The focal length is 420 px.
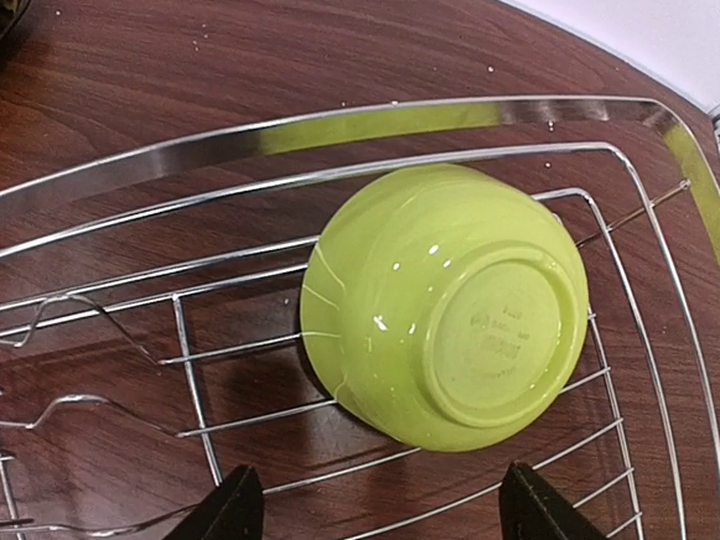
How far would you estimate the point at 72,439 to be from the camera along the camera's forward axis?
161mm

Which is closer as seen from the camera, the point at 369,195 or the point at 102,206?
the point at 369,195

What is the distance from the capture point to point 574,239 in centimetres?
23.9

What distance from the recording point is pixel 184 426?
17.4cm

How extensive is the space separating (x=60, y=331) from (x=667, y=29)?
0.53m

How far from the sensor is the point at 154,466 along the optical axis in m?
0.17

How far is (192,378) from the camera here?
0.572ft

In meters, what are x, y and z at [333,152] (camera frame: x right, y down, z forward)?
(-0.015, -0.065, 0.226)

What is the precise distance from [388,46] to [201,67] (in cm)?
12.5

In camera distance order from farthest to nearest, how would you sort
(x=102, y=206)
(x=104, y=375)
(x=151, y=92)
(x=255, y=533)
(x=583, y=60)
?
(x=583, y=60) → (x=151, y=92) → (x=102, y=206) → (x=104, y=375) → (x=255, y=533)

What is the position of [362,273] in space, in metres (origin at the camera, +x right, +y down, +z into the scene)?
(0.001, 0.001, 0.124)

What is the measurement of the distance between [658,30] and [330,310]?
41.7 cm

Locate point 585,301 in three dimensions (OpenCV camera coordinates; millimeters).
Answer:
(80, 12, 135)

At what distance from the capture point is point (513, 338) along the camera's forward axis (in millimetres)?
123

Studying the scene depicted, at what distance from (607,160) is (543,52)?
0.342 feet

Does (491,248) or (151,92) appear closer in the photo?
(491,248)

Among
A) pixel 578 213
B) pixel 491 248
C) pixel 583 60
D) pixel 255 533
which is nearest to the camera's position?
pixel 255 533

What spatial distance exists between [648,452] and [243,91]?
33.6 cm

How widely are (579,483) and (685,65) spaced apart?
0.42m

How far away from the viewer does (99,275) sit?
0.19 meters

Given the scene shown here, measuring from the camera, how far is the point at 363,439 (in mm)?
186

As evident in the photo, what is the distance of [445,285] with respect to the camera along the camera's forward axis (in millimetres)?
114

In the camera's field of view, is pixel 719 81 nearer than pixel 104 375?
No
